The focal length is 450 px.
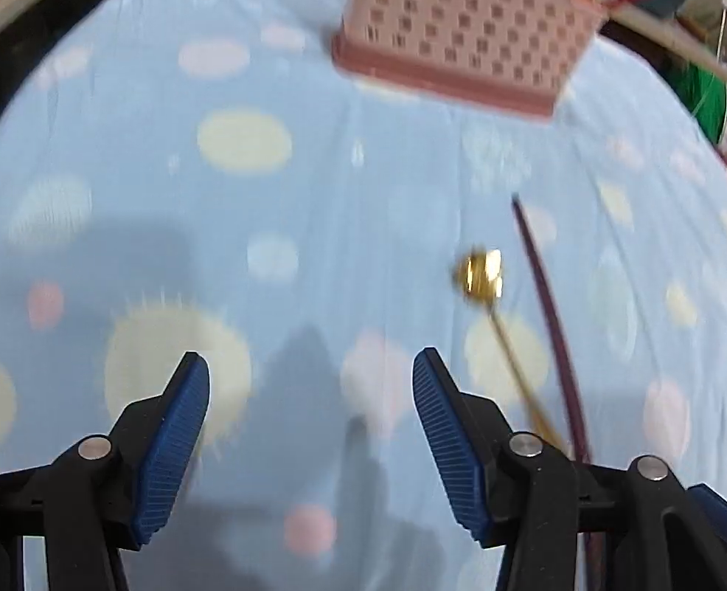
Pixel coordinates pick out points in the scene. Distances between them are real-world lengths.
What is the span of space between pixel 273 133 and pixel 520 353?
0.580ft

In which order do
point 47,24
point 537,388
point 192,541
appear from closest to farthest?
point 192,541 < point 537,388 < point 47,24

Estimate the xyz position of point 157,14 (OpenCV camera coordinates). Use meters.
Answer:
(-0.161, -0.222, 0.282)

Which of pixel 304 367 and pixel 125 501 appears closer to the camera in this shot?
pixel 125 501

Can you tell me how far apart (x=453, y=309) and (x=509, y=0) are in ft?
0.666

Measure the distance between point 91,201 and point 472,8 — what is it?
258 millimetres

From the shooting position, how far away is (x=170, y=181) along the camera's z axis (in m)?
0.208

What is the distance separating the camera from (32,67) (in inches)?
10.19

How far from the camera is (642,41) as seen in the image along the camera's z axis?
0.668 metres

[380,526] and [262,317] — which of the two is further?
[262,317]

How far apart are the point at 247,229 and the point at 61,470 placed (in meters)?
0.155

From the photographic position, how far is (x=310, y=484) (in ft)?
0.519

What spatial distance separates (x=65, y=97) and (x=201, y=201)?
0.132 metres

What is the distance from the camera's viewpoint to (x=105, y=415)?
14.9 cm

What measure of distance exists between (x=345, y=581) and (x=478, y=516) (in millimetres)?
100

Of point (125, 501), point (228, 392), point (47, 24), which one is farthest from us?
point (47, 24)

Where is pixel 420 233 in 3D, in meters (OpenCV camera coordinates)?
(0.029, -0.031, 0.229)

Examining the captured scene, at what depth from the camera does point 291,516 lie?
15.1 cm

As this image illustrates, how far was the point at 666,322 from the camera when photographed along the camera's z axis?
243 mm

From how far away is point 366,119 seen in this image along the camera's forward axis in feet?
0.869

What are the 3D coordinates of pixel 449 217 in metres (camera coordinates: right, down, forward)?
(0.047, -0.041, 0.239)

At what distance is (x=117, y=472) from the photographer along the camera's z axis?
2.76 inches

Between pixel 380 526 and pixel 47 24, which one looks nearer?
pixel 380 526
